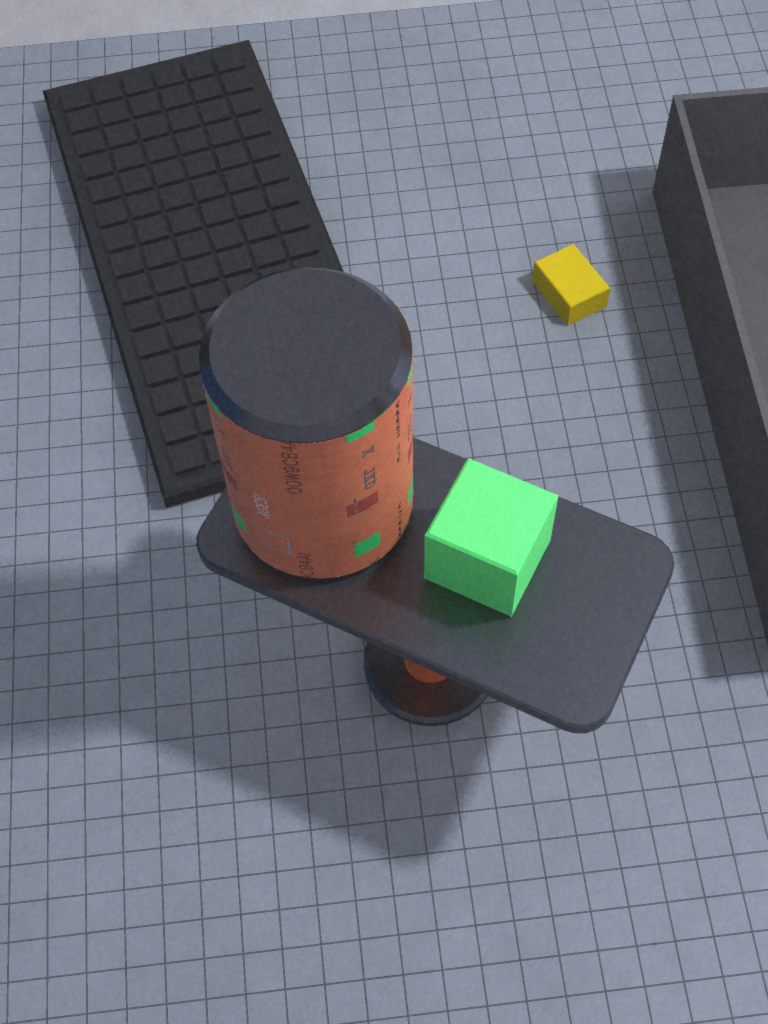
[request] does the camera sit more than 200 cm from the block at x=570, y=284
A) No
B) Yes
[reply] A
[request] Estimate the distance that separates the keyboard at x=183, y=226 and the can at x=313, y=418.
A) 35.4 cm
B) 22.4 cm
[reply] A
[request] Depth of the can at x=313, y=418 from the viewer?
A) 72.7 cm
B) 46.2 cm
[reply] B
